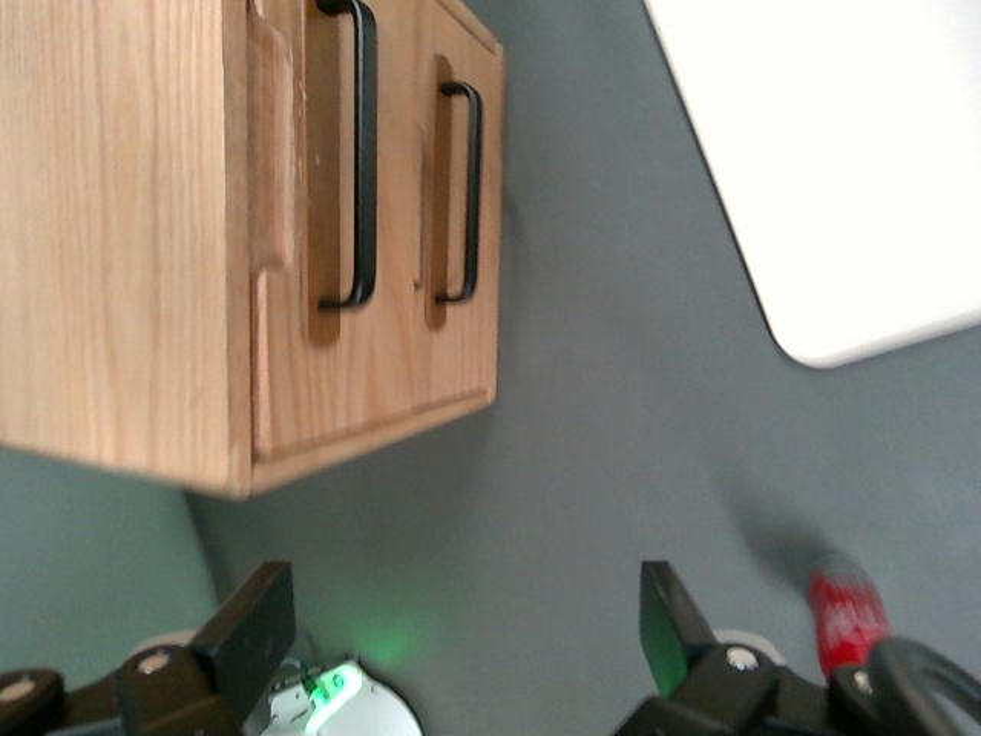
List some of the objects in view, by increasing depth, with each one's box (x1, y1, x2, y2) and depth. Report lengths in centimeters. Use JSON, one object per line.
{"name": "wooden cabinet", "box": [0, 0, 503, 497], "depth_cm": 27.9}
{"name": "red bottle", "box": [809, 555, 891, 676], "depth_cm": 43.9}
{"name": "white board", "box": [645, 0, 981, 368], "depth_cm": 45.3}

